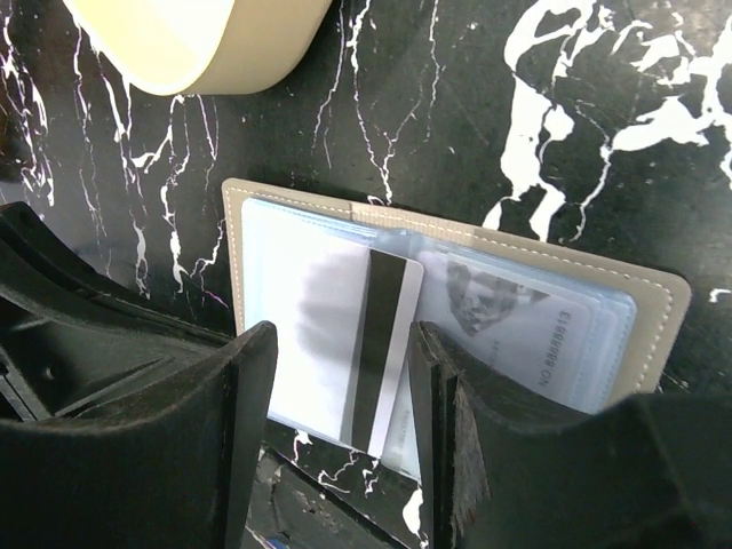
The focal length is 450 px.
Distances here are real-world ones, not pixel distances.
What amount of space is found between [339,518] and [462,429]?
182 millimetres

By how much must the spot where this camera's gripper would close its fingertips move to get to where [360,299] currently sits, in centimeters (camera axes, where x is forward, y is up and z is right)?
(0.6, 1.0, 0.6)

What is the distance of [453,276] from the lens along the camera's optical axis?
137 mm

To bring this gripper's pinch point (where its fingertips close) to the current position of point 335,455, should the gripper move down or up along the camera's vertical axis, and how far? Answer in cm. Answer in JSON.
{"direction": "down", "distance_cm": 6.6}

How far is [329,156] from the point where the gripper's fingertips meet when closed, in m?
0.063

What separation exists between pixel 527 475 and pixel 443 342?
2.57 inches

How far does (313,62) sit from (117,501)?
144 millimetres

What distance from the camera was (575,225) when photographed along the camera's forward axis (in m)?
0.123

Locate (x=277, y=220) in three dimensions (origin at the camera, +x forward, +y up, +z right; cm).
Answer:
(16.4, 2.1, -3.3)

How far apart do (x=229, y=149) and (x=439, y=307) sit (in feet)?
0.375

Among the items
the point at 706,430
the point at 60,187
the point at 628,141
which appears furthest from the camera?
the point at 60,187

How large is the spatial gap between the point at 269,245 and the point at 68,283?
89 mm

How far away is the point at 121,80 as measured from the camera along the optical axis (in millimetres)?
220

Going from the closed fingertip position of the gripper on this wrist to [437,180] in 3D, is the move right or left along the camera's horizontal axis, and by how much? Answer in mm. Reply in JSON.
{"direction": "right", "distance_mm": 30}

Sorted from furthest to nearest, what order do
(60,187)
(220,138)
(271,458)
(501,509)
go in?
(60,187) > (271,458) > (220,138) > (501,509)

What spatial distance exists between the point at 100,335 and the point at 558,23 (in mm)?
193

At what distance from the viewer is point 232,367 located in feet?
0.324

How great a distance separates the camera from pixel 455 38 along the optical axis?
0.415 ft

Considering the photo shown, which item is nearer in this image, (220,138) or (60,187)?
(220,138)

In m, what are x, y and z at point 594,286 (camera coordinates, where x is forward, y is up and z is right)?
(0.120, -0.002, 0.061)

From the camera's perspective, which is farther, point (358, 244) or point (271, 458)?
point (271, 458)

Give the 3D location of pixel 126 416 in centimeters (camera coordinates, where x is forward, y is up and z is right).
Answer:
(6.8, -2.1, -3.7)

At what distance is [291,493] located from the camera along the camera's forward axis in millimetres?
247

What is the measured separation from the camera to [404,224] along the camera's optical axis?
0.149 metres

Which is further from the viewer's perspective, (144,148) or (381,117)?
(144,148)

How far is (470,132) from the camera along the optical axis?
13.2cm

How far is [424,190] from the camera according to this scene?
0.146 meters
